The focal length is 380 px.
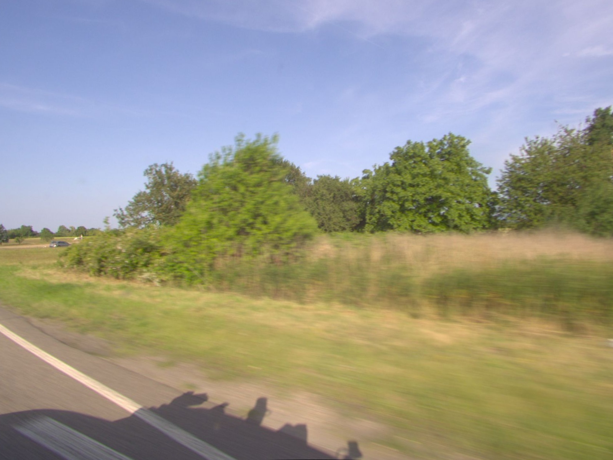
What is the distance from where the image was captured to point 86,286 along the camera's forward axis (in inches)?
444

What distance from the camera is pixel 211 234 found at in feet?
38.7

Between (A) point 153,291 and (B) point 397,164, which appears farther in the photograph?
(B) point 397,164

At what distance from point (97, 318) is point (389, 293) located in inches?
233

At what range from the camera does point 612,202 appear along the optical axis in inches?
919

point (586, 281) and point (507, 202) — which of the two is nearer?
point (586, 281)

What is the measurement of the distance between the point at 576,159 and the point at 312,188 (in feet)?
94.9

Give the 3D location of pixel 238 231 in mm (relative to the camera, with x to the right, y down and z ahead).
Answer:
(-2236, 58, 12363)

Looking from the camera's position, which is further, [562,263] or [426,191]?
[426,191]

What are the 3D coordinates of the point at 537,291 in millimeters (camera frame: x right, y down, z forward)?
(3873, 989, 6201)

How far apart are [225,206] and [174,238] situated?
2241 mm

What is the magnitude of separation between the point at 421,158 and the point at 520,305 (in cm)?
3569

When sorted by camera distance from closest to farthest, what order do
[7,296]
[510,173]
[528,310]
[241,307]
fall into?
[528,310]
[241,307]
[7,296]
[510,173]

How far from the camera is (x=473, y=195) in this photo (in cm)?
3410

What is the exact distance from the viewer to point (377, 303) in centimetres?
798

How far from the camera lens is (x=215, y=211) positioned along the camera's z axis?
494 inches

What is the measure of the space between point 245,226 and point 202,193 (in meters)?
1.92

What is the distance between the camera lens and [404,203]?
37867 mm

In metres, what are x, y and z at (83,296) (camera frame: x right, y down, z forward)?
(-5.35, 1.55, 9.13)

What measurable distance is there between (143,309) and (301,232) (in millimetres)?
6410

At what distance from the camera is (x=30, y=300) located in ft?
30.5

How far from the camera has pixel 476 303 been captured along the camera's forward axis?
6834mm

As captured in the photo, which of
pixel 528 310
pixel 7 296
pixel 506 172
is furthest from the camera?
pixel 506 172
